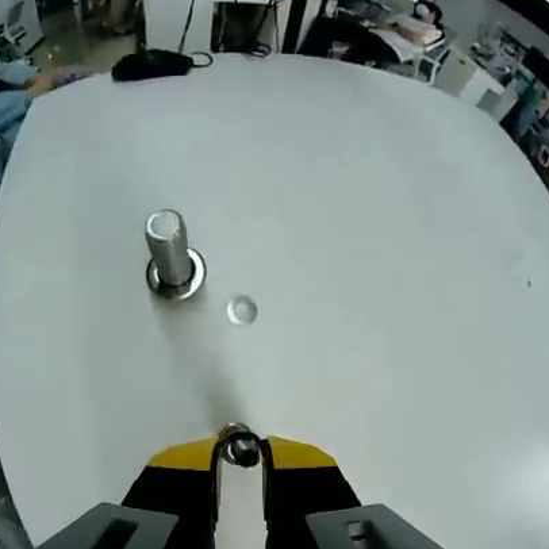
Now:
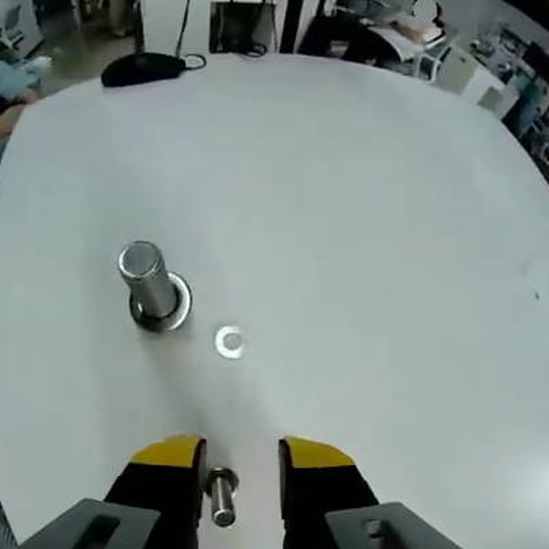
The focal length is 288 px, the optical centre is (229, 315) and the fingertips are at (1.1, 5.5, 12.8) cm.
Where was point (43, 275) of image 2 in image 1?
[57, 250]
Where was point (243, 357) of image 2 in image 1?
[254, 325]
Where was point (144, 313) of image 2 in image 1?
[160, 280]
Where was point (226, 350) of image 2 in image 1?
[237, 319]
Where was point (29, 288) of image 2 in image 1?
[42, 263]
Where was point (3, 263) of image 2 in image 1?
[16, 240]
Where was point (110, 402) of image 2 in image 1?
[123, 371]
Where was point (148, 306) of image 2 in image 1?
[165, 273]
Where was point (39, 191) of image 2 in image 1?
[53, 174]
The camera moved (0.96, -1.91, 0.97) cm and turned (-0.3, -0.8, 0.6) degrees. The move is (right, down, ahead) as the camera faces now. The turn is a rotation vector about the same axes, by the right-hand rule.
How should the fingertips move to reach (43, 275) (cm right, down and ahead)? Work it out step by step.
In image 1: (57, 250)
Lens distortion: too large to triangulate
Depth ≈ 18.3 cm
Right of the camera ≈ -14.0 cm
Down from the camera ≈ -3.1 cm
Offset = (right, down, depth) - fingertips = (-14.0, -3.1, 18.3) - (1.1, 5.5, 12.8) = (-15.1, -8.6, 5.5) cm
Between the fingers? no
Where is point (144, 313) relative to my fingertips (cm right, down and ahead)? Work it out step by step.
In image 1: (160, 280)
Lens distortion: small
Without the rotation = (160, 280) rotated by (0.3, 0.8, -0.6) degrees = (164, 279)
Disparity in y = 279 - 313 = -34 px
Pixels from centre = 279 - 315 = -36 px
Depth = (focal length · move down - pixels from centre · move ahead) / disparity = (288 · (-1.91) - (-36) · 0.97) / (-34) = (-550.08 - (-34.92)) / (-34) = -515.16 / (-34) = 15.2 cm
Right of the camera = (x - centre x) · depth / focal length = (144 - 229) · 15.2 / 288 = -4.5 cm
Down from the camera = (y - centre y) · depth / focal length = (313 - 315) · 15.2 / 288 = -0.1 cm
Offset = (right, down, depth) - fingertips = (-4.5, -0.1, 15.2) - (1.1, 5.5, 12.8) = (-5.6, -5.6, 2.4) cm
Between the fingers? no
